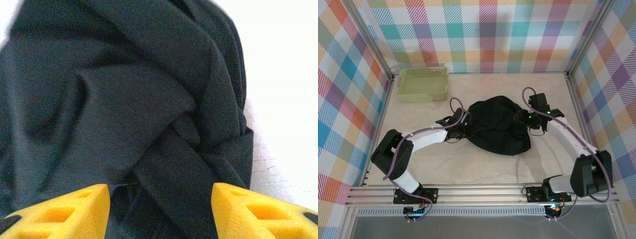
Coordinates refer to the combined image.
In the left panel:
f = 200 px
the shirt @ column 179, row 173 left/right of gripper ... right
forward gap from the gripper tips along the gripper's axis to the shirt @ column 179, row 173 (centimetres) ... 4
